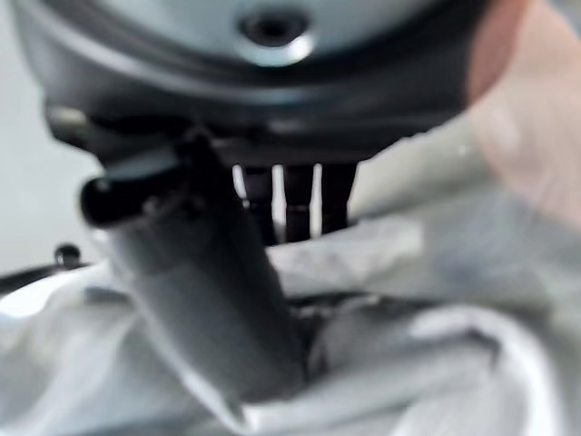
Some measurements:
Question: Please report the distance between the lens and the point at <441, 381>.
Answer: Approx. 90 millimeters.

Question: which is nearer, the point at <173, 101> or the point at <372, 237>
Answer: The point at <173, 101>.

Question: how far the point at <193, 321> from the point at <569, 133>
Answer: Approx. 273 millimeters.

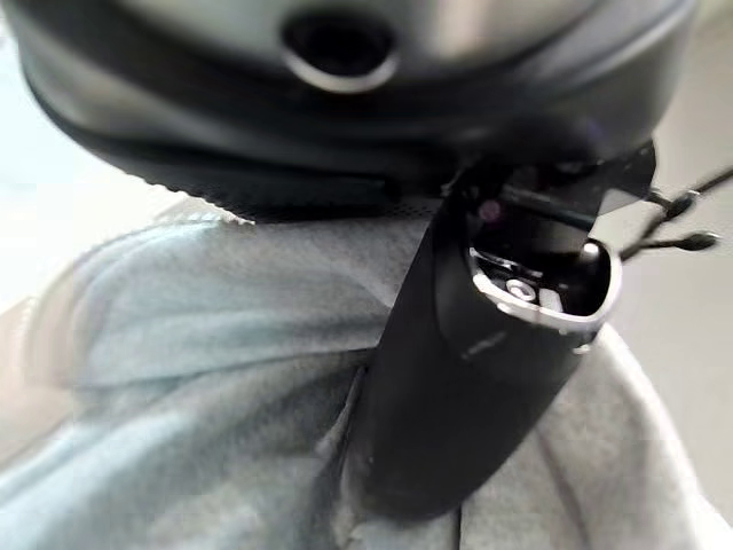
Question: Please report the distance between the lens and the point at <140, 173>.
Answer: Approx. 69 millimeters.

Question: which is nearer, the point at <452, 350> or the point at <71, 334>
Answer: The point at <452, 350>.

Question: how far the point at <493, 102> from the point at <424, 100>
Answer: Approx. 10 millimeters.

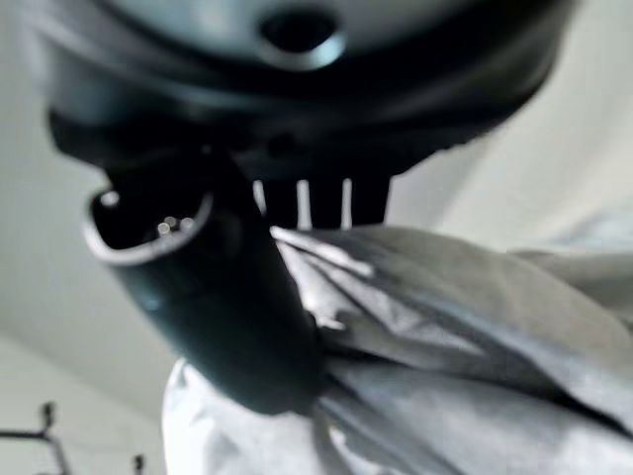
Question: Please report the distance between the lens and the point at <314, 196>.
Answer: Approx. 112 millimeters.

Question: which is nearer, the point at <305, 258> or the point at <226, 387>
Answer: The point at <226, 387>.

Question: how far the point at <363, 335> from the point at <314, 196>
Answer: Approx. 53 millimeters.

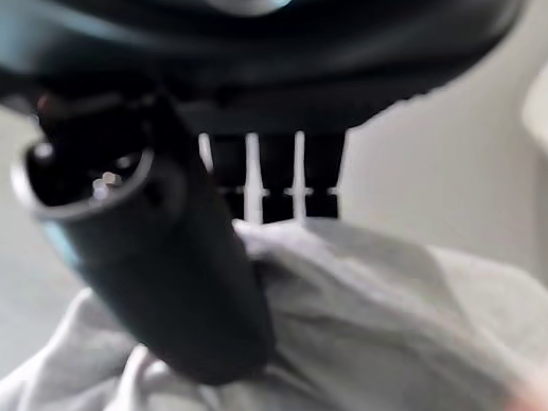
Question: Please report the distance between the lens and the point at <240, 125>.
Answer: Approx. 81 millimeters.

Question: which is nearer, the point at <360, 391> or the point at <448, 66>
Answer: The point at <448, 66>.

Question: how far the point at <448, 66> from the point at <300, 346>
Answer: Approx. 78 millimeters.

